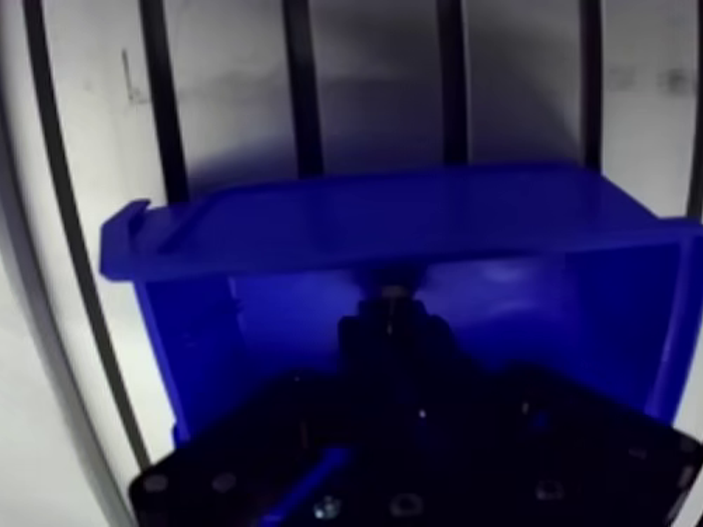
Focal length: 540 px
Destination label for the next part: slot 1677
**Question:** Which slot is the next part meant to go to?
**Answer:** Slot 1677

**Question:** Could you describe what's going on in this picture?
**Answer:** A blue plastic bin sits on a pale metal surface crossed by dark parallel slots. A dark gripper reaches in from the bottom of the view, hiding part of the bin. The lighting is dim, so the inside of the bin is hard to make out.

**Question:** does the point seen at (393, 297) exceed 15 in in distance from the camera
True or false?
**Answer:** false

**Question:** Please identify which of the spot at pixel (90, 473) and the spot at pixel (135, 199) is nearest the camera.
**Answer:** the spot at pixel (135, 199)

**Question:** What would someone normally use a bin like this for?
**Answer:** It is normally used for storing or carrying small parts and other items.

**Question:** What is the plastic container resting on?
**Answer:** It is resting on a pale surface with dark parallel slots.

